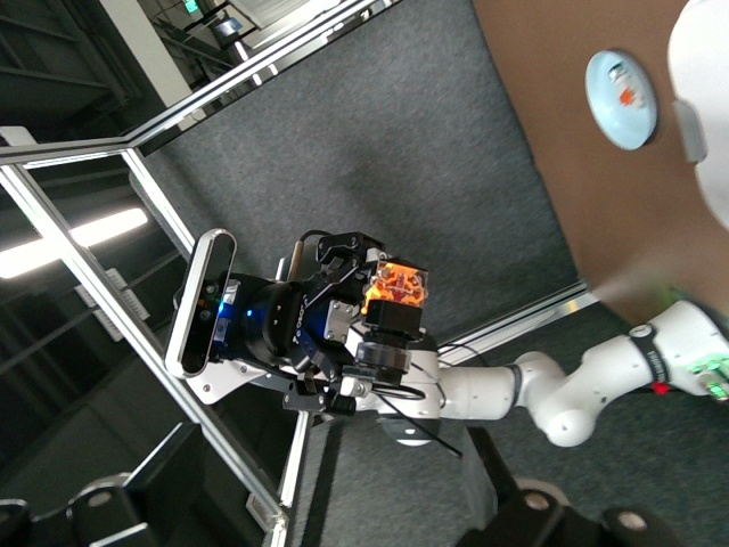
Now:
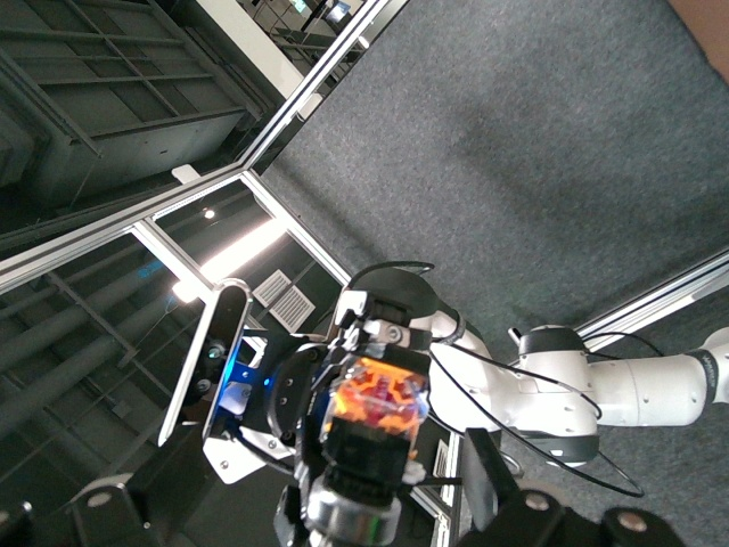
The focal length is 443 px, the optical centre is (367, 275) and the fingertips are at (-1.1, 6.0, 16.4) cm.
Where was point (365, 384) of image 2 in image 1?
[390, 278]
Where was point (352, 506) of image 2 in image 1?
[387, 347]
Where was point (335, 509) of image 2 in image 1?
[377, 350]
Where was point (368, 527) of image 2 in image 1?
[398, 358]
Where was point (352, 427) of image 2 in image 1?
[386, 304]
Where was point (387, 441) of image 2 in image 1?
[407, 309]
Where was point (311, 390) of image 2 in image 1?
[302, 310]
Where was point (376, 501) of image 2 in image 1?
[400, 345]
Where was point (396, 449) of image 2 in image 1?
[413, 314]
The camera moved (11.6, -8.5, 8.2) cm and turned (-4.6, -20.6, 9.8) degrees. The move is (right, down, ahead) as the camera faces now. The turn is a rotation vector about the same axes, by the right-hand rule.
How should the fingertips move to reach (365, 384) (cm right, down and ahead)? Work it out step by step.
In image 1: (390, 278)
Lens distortion: small
With the camera's turn undone = (390, 278) rotated by (4.6, 20.6, -9.8) degrees = (557, 222)
Parallax in x = 557 - 365 = 192 px
Pixels from centre = 557 - 367 = 190 px
Depth = (focal length × move right - pixels from centre × move ahead) / parallax = (443 × 11.6 - 190 × 8.2) / 192 = (5138.8 - 1558) / 192 = 3580.8 / 192 = 18.7 cm
Right of the camera = (x - centre x) × depth / focal length = (365 - 367) × 18.7 / 443 = -0.1 cm
Down from the camera = (y - centre y) × depth / focal length = (384 - 275) × 18.7 / 443 = 4.6 cm
From the fingertips = (right, down, depth) - fingertips = (-0.1, 4.6, 18.7) - (-1.1, 6.0, 16.4) = (1.0, -1.4, 2.3) cm
Would closing now pinch that exact spot? no
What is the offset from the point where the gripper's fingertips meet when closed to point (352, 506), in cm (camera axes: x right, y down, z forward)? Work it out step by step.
In image 1: (387, 347)
Lens distortion: small
With the camera's turn undone = (387, 347) rotated by (4.6, 20.6, -9.8) degrees = (565, 296)
Parallax in x = 565 - 352 = 213 px
Pixels from centre = 565 - 367 = 198 px
Depth = (focal length × move right - pixels from centre × move ahead) / parallax = (443 × 11.6 - 198 × 8.2) / 213 = (5138.8 - 1623.6) / 213 = 3515.2 / 213 = 16.5 cm
Right of the camera = (x - centre x) × depth / focal length = (352 - 367) × 16.5 / 443 = -0.6 cm
Down from the camera = (y - centre y) × depth / focal length = (506 - 275) × 16.5 / 443 = 8.6 cm
From the fingertips = (right, down, depth) - fingertips = (-0.6, 8.6, 16.5) - (-1.1, 6.0, 16.4) = (0.5, 2.6, 0.1) cm
Would closing now pinch that exact spot? no
